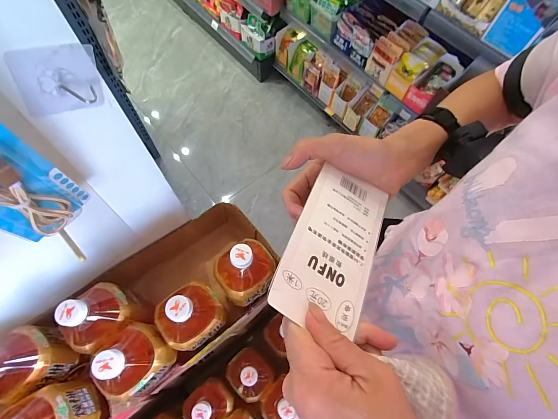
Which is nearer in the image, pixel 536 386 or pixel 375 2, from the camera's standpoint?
pixel 536 386

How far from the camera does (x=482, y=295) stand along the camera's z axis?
18.6cm

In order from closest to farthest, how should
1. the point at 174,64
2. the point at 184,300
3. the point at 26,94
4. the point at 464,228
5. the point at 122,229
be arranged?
the point at 464,228, the point at 26,94, the point at 184,300, the point at 122,229, the point at 174,64

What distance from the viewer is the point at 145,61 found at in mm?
1851

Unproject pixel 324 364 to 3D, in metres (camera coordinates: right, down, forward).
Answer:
(0.025, 0.086, 0.169)

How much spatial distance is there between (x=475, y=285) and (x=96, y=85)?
13.38 inches

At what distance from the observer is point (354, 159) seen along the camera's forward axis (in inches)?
10.39

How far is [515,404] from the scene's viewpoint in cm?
16.4

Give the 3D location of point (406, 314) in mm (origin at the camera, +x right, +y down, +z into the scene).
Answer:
(103, 85, 248)

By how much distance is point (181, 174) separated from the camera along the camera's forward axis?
5.070ft

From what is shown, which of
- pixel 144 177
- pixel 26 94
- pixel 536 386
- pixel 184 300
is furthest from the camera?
pixel 144 177

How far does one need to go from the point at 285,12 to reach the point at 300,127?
549 millimetres

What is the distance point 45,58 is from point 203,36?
2044 mm

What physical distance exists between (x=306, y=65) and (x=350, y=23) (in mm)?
304

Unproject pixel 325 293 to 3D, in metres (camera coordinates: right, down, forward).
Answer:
(0.032, 0.058, 0.210)

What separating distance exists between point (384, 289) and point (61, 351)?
45.0 cm

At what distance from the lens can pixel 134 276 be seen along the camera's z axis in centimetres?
57.4

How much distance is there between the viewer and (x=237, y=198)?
4.733 feet

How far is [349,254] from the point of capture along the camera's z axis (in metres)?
0.234

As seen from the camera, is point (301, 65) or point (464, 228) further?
point (301, 65)

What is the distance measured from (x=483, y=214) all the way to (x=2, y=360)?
1.779 feet

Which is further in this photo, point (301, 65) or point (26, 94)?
point (301, 65)

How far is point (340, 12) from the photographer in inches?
48.83
